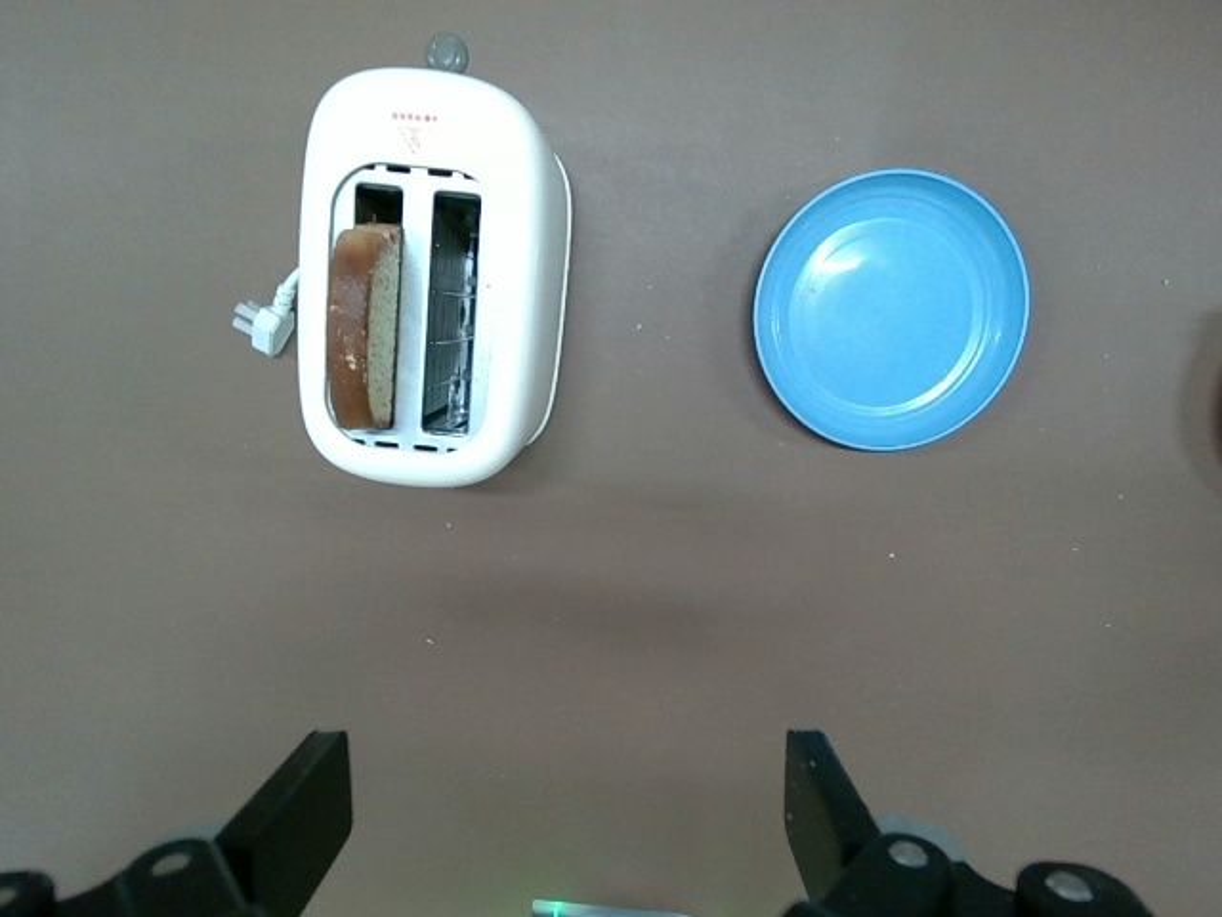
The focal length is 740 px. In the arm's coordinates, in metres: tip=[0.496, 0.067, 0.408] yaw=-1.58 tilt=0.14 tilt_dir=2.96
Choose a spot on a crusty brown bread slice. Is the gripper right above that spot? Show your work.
Crusty brown bread slice: pixel (363, 297)
Going straight down, the gripper lands at: (616, 427)
Offset right in the image ≈ -0.112 m
Offset up in the image ≈ 0.100 m
Image right, in the arm's axes = (cos(yaw), sin(yaw)) = (cos(-1.58), sin(-1.58)) = (-0.009, -1.000)
Image up, in the arm's axes = (-sin(yaw), cos(yaw)) = (1.000, -0.009)
Move = offset right × image right + offset up × image up = -0.112 × (-0.009, -1.000) + 0.100 × (1.000, -0.009) = (0.101, 0.111) m
New position = tip + move = (0.496, 0.067) + (0.101, 0.111) = (0.597, 0.178) m
Length of the move = √(0.101² + 0.111²) = 0.150 m
Lined up (within 0.02 m)? 0.150 ≥ 0.02, so no
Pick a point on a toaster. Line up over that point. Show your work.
Toaster: pixel (434, 172)
Going straight down, the gripper lands at: (616, 427)
Offset right in the image ≈ -0.090 m
Offset up in the image ≈ 0.163 m
Image right, in the arm's axes = (cos(yaw), sin(yaw)) = (cos(-1.58), sin(-1.58)) = (-0.009, -1.000)
Image up, in the arm's axes = (-sin(yaw), cos(yaw)) = (1.000, -0.009)
Move = offset right × image right + offset up × image up = -0.090 × (-0.009, -1.000) + 0.163 × (1.000, -0.009) = (0.164, 0.089) m
New position = tip + move = (0.496, 0.067) + (0.164, 0.089) = (0.660, 0.156) m
Length of the move = √(0.164² + 0.089²) = 0.187 m
Lined up already (within 0.02 m)? 0.187 ≥ 0.02, so no
